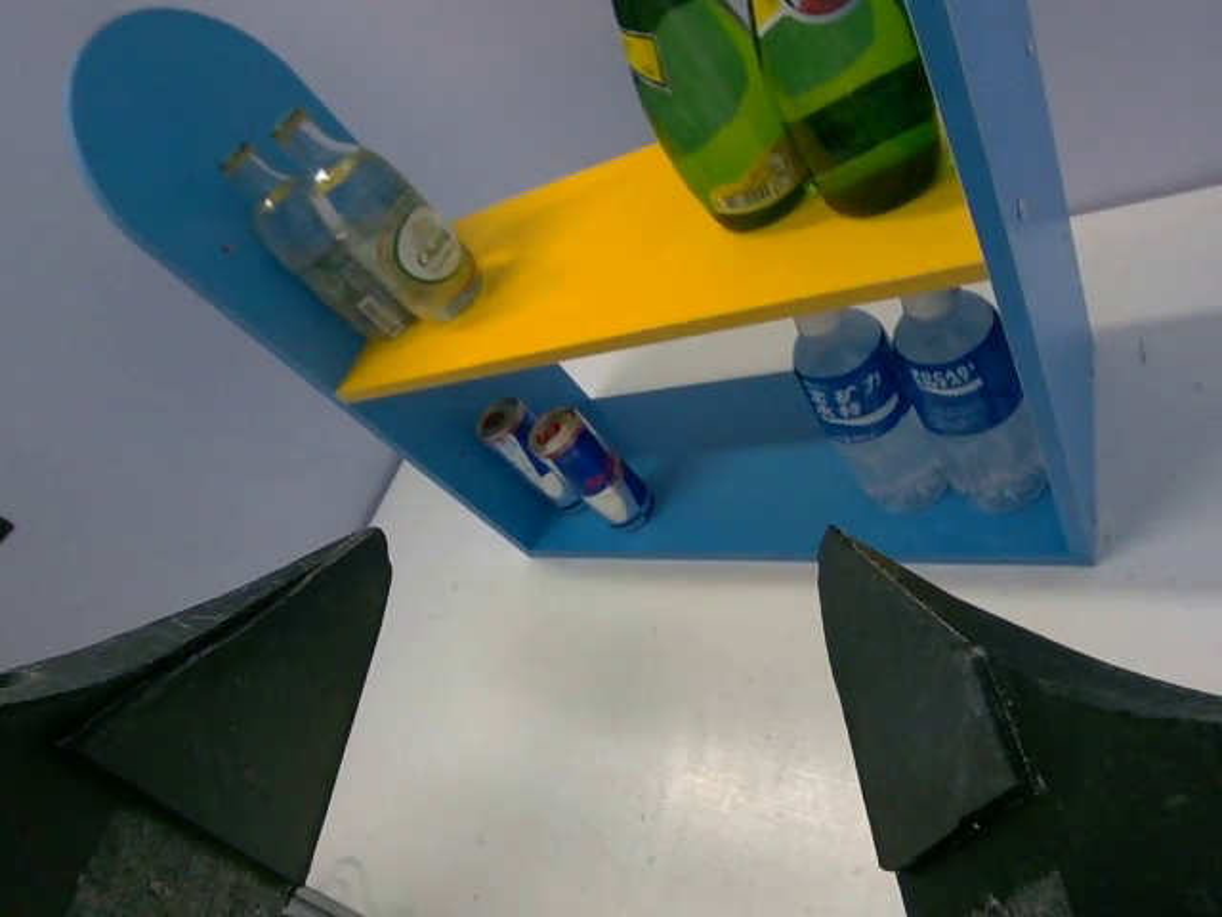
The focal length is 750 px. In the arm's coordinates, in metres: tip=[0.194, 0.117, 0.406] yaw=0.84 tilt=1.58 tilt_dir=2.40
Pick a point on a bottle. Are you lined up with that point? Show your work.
Bottle: pixel (711, 113)
Going straight down, the gripper lands at: (1016, 899)
Gap right in the picture ~ 0.015 m, after correcting for the viewing angle (in raw pixels, the point is left of the landing spot)
Gap up in the picture ~ 0.282 m
Picture right, in the arm's axes = (cos(yaw), sin(yaw)) = (cos(0.84), sin(0.84)) = (0.667, 0.745)
Picture up, in the arm's axes = (-sin(yaw), cos(yaw)) = (-0.745, 0.667)
Move = gap right * picture right + gap up * picture up = 0.015 * (0.667, 0.745) + 0.282 * (-0.745, 0.667) = (-0.200, 0.199) m
Target = tip + move = (0.194, 0.117) + (-0.200, 0.199) = (-0.006, 0.316) m
Length of the move = sqrt((-0.200)**2 + 0.199**2) = 0.282 m
Lined up (within 0.02 m)? 0.282 >= 0.02, so no
